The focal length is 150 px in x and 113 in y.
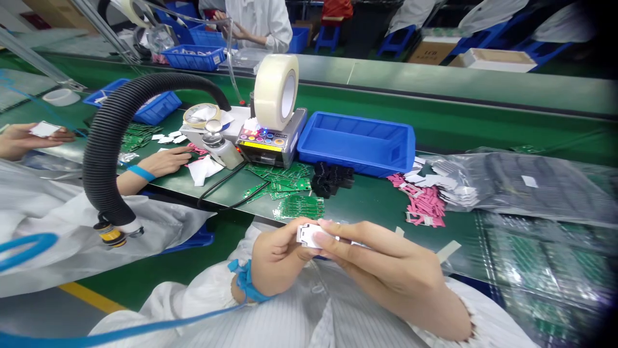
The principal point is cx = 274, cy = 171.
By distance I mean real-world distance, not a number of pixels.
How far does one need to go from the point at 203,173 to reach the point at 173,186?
0.301 ft

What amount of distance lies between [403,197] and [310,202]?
222 millimetres

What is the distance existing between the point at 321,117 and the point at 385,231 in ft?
1.29

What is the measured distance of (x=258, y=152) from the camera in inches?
12.65

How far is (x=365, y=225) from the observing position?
0.432ft

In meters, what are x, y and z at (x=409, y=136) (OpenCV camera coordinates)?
(0.313, -0.109, 0.350)

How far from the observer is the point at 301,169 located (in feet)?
1.26

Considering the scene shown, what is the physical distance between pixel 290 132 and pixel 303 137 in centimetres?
8.7

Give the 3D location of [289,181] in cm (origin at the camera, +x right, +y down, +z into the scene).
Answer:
(3.2, 3.2, 35.7)

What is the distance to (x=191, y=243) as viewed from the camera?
34.93 inches

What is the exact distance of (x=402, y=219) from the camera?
12.75 inches

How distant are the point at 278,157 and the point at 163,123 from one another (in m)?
0.49

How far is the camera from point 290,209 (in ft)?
1.08

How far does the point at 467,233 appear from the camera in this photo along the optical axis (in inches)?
12.21

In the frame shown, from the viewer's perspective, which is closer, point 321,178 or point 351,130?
point 321,178

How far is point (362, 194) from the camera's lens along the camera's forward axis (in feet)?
1.17

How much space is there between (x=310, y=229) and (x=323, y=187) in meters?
0.21

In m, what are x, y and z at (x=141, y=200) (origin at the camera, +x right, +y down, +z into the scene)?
(-0.333, 0.097, 0.373)

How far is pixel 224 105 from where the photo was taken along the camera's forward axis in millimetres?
361
